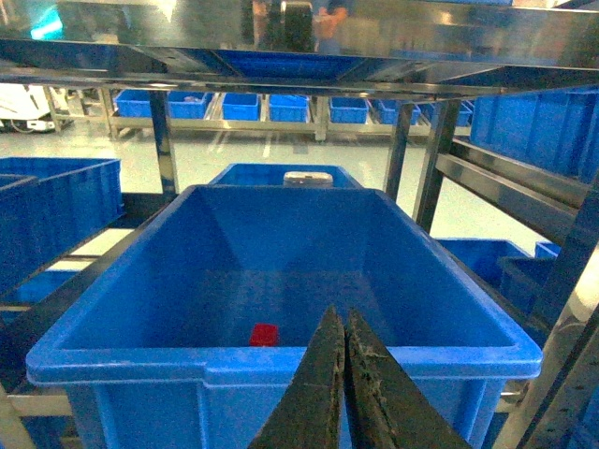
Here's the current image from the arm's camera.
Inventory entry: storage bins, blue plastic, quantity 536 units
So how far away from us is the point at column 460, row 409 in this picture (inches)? 11.1 inches
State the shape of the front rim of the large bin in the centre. Long and straight
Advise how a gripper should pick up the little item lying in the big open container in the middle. Lower the open gripper over it from above, keeping clear of the container's walls, and close gently before lifting straight up.
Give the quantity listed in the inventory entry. 536 units
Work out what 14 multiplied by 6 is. 14 multiplied by 6 is 84.
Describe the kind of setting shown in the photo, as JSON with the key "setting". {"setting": "an industrial or warehouse-like area with metal framing and storage bins"}
